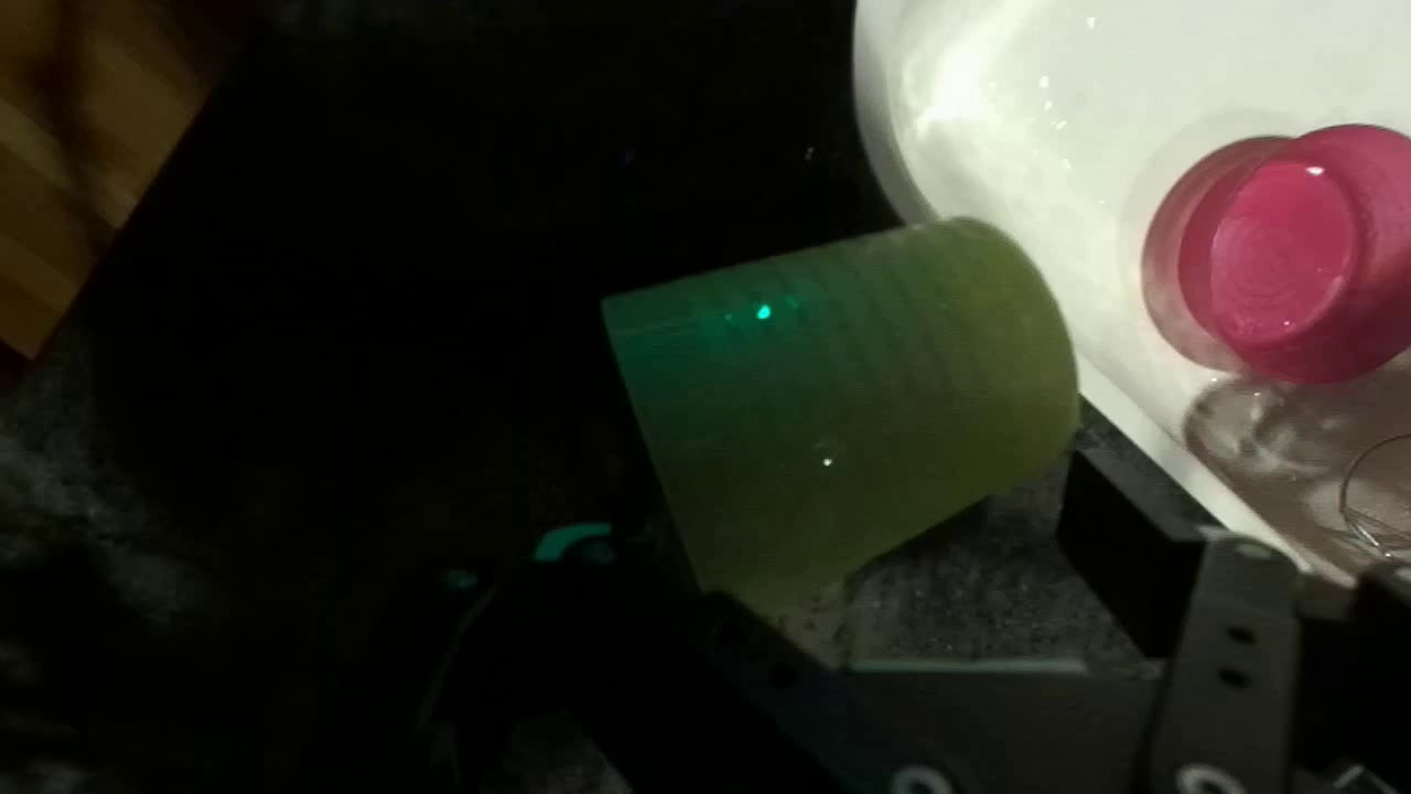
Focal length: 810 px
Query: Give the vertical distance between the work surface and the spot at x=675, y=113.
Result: ~0.000 m
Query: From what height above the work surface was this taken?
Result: ~0.206 m
